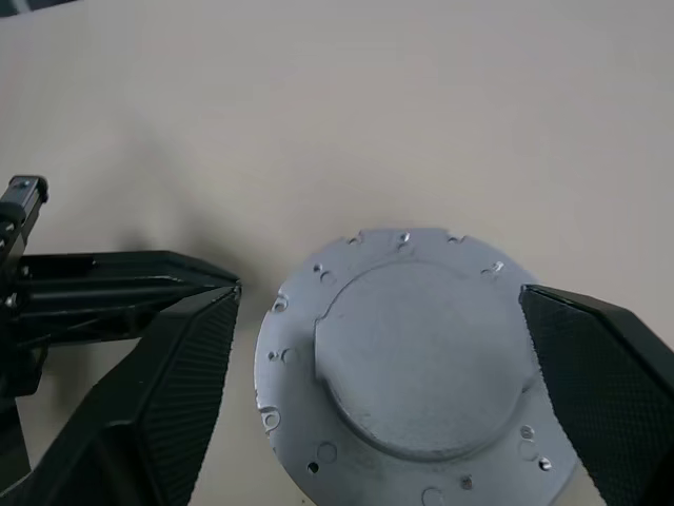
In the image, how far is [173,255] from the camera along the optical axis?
0.514ft

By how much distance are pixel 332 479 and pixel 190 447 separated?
0.143 ft

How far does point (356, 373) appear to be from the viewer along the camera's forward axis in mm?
110

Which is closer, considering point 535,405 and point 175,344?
point 175,344

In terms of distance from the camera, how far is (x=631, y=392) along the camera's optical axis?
0.208 feet

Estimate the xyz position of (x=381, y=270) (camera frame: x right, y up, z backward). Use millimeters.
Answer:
(15, -4, -127)

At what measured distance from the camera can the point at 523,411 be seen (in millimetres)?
103

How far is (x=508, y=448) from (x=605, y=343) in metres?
0.044

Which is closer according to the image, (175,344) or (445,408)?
(175,344)

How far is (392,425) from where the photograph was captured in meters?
0.103

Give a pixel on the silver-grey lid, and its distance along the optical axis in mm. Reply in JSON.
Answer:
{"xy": [416, 374], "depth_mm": 108}

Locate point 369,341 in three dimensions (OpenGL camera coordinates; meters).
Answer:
(0.010, -0.023, -0.114)

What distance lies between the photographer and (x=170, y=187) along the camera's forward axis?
0.225m

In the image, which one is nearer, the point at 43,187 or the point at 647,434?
the point at 647,434

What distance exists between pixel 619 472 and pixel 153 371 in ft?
0.245

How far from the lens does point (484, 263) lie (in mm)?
125

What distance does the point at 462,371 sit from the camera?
0.354 ft
